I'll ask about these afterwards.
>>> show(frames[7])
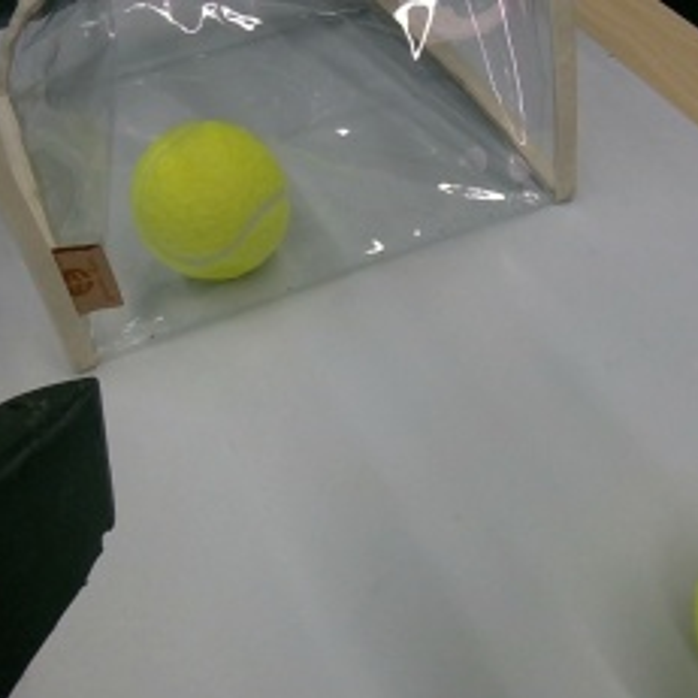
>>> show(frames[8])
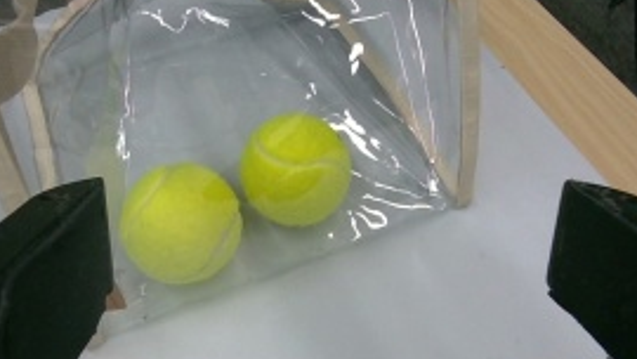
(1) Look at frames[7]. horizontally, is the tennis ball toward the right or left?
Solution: Left.
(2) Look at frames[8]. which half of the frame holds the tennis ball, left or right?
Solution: Left.
